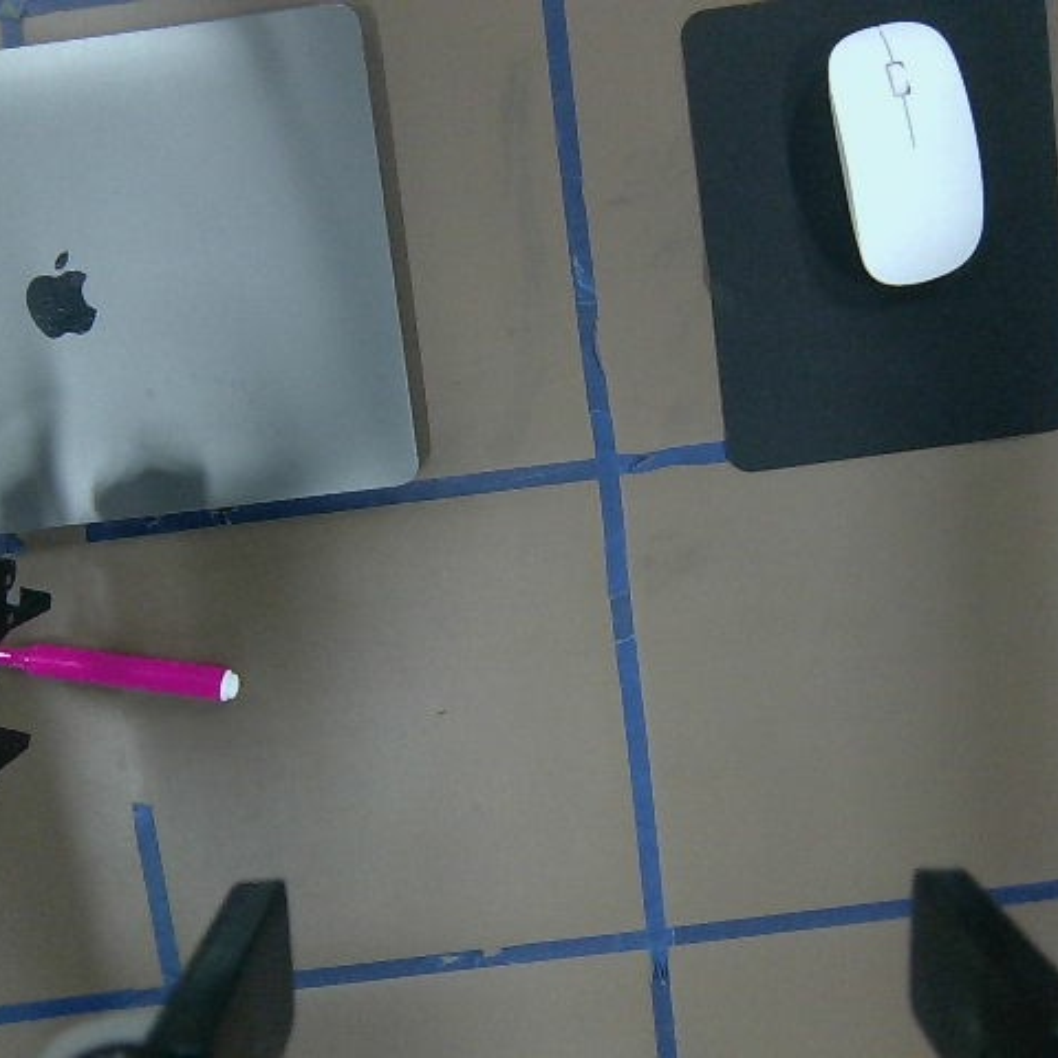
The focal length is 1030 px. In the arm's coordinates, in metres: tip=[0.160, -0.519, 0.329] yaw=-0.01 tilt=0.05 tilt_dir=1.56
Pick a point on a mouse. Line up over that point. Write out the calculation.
Mouse: pixel (902, 115)
Where the gripper would land: (545, 603)
Gap right in the picture ≈ 0.159 m
Gap up in the picture ≈ 0.215 m
Picture right, in the arm's axes = (cos(yaw), sin(yaw)) = (cos(-0.01), sin(-0.01)) = (1.000, -0.010)
Picture up, in the arm's axes = (-sin(yaw), cos(yaw)) = (0.010, 1.000)
Move = gap right * picture right + gap up * picture up = 0.159 * (1.000, -0.010) + 0.215 * (0.010, 1.000) = (0.161, 0.213) m
New position = tip + move = (0.160, -0.519) + (0.161, 0.213) = (0.321, -0.306) m
Distance to move = sqrt(0.161^2 + 0.213^2) = 0.267 m
Lined up to begin with (within 0.02 m)? 0.267 >= 0.02, so no
